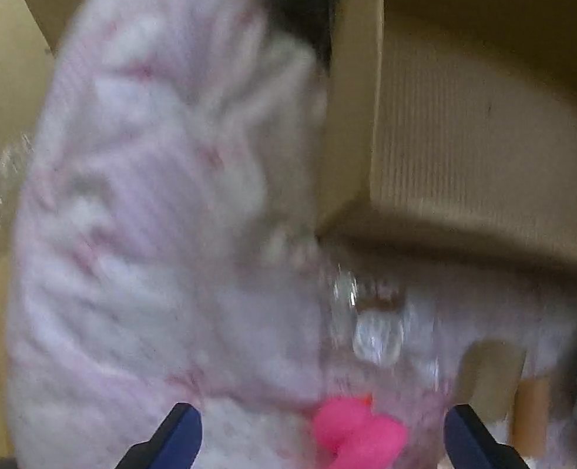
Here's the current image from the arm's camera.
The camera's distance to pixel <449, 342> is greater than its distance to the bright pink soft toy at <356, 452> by 4.7 centimeters.
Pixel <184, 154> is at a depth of 18.7 centimeters.
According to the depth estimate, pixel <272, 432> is 15.0 centimeters from the camera.
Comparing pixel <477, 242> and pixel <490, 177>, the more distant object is pixel <490, 177>.
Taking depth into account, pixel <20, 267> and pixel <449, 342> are 25.2 centimeters apart.
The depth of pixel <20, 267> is 17.7 centimeters.
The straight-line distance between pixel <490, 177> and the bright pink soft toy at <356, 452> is 18.1 centimeters.
